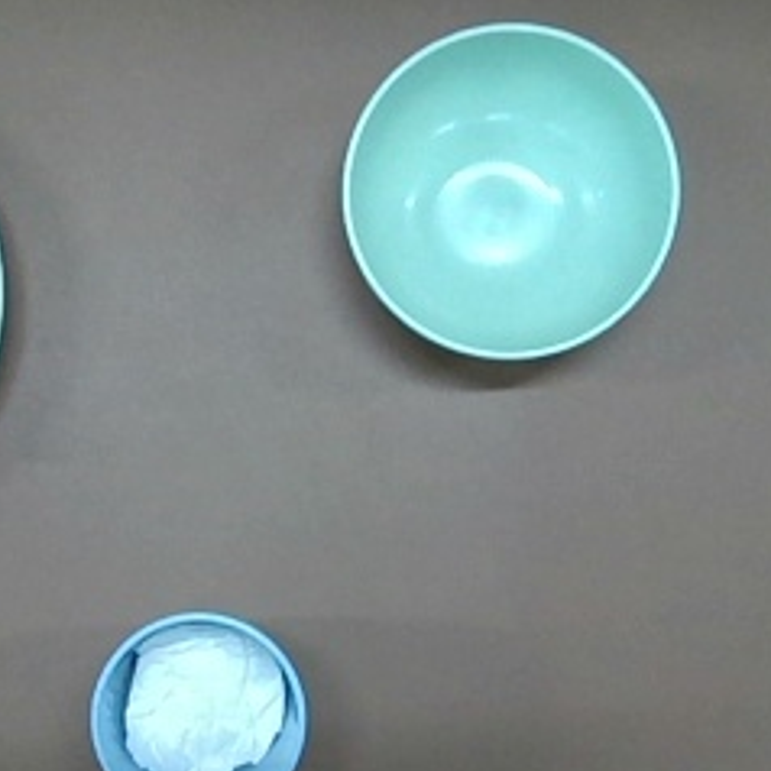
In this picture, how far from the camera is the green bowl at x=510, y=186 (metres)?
0.542
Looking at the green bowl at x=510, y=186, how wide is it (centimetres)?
13.4
